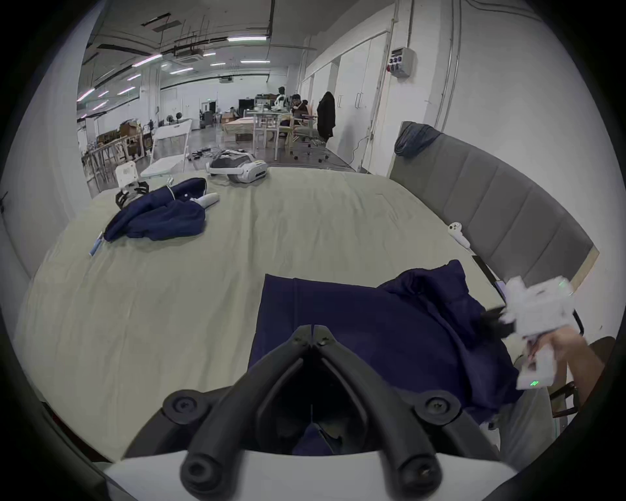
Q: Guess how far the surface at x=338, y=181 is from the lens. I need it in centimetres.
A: Roughly 84.0 centimetres.
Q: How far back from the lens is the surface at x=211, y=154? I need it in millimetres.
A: Close to 2740 millimetres.
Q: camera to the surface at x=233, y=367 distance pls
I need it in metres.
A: Roughly 0.222 metres.
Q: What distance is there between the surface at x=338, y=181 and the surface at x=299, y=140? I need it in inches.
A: Approximately 118.4 inches.
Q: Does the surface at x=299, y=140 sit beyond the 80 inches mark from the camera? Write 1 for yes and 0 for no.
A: 1
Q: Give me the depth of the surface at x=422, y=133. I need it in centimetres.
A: Depth: 70.2 centimetres.
